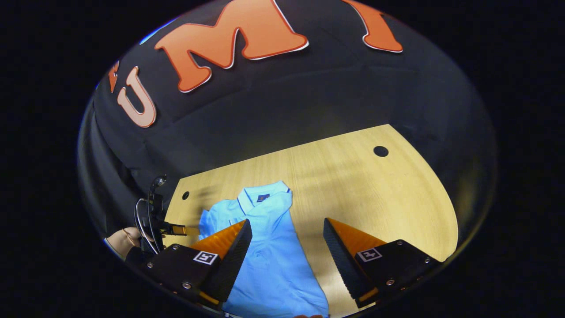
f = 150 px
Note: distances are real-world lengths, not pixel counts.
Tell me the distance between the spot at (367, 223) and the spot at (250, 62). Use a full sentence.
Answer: The spot at (367, 223) and the spot at (250, 62) are 50.5 cm apart.
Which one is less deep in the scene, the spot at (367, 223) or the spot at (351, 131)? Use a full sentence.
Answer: Looking at the spot at (367, 223) and the spot at (351, 131), the camera sits closer to the spot at (367, 223).
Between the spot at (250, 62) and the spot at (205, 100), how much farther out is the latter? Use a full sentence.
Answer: The spot at (205, 100) sits deeper in the scene than the spot at (250, 62), by 7.2 cm.
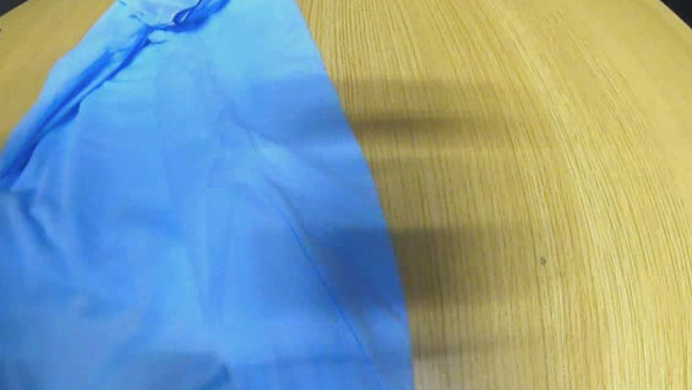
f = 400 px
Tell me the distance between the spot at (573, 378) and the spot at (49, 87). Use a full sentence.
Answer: The spot at (573, 378) and the spot at (49, 87) are 34.9 cm apart.
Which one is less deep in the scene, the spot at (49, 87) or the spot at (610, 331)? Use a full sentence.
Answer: Looking at the spot at (49, 87) and the spot at (610, 331), the camera sits closer to the spot at (610, 331).
